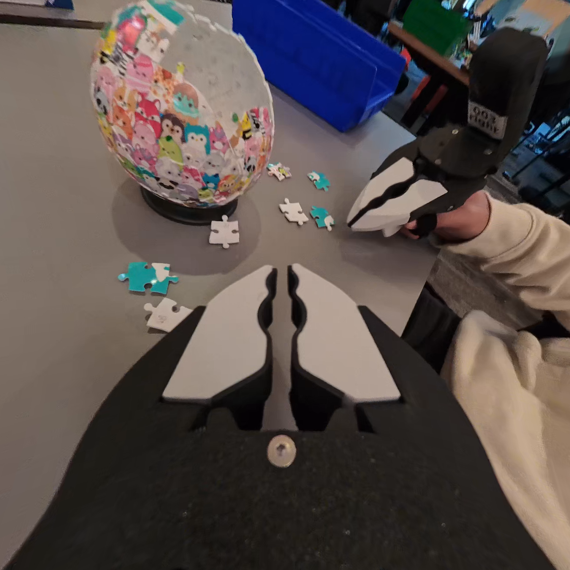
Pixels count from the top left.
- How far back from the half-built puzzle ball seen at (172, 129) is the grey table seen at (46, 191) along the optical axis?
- ~0.053 meters.
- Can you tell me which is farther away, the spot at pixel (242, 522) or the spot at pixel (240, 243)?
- The spot at pixel (240, 243).
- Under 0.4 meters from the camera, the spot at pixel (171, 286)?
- Yep.
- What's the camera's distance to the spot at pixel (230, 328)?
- ~0.084 meters.
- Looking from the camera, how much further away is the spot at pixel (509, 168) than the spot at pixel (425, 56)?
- ~2.068 meters.
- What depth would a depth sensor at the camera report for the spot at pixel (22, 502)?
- ~0.111 meters.
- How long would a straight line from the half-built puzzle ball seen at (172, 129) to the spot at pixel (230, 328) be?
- ~0.130 meters.
